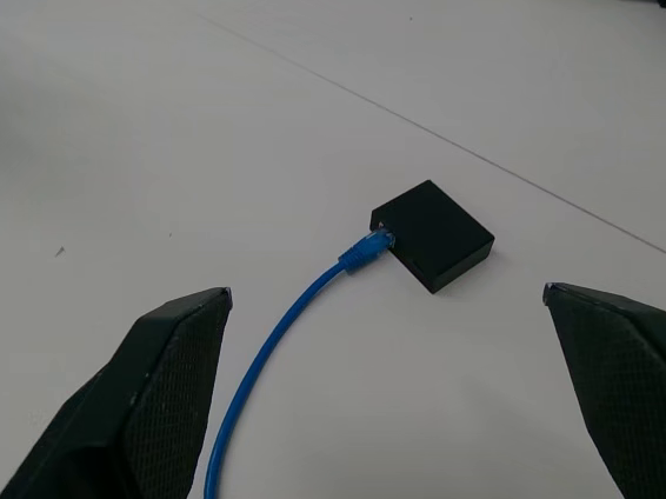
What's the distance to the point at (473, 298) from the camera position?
~22.4 cm
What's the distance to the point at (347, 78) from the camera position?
~34.8 cm
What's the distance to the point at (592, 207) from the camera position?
~26.4 cm
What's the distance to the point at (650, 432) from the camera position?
~6.7 cm
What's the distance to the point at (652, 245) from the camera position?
~24.9 cm
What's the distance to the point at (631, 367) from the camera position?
~7.1 cm
